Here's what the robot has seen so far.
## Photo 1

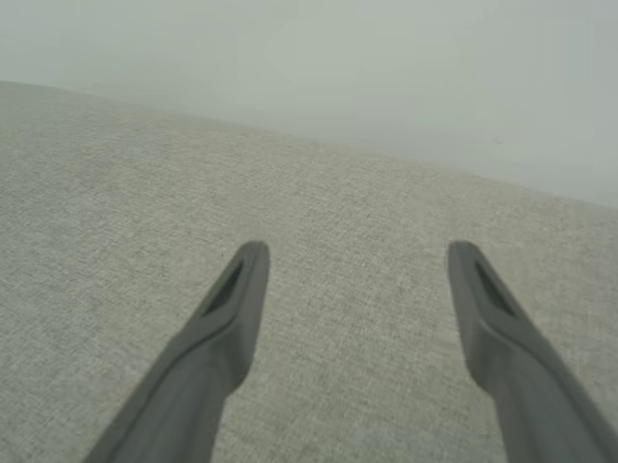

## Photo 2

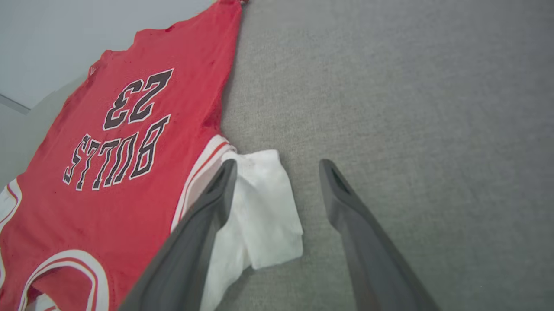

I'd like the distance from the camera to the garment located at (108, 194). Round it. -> approx. 21 centimetres
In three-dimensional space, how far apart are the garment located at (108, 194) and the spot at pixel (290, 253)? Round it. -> approx. 19 centimetres
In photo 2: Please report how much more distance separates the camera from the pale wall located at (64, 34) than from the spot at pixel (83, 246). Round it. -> approx. 38 centimetres
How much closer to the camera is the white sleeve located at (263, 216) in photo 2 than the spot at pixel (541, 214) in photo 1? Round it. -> 10 centimetres
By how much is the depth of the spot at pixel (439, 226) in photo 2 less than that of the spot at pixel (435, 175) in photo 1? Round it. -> 17 centimetres
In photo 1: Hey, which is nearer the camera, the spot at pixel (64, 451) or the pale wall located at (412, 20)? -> the spot at pixel (64, 451)
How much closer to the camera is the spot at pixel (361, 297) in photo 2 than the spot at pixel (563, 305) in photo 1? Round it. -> 12 centimetres
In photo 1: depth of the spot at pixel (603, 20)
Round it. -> approx. 34 centimetres
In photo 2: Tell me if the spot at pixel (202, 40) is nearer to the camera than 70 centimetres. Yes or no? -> yes
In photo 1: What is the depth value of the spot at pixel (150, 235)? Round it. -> approx. 23 centimetres
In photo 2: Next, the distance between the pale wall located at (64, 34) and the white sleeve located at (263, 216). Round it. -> approx. 84 centimetres
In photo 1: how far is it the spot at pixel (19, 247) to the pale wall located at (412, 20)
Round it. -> approx. 37 centimetres
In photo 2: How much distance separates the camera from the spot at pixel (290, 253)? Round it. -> approx. 13 centimetres
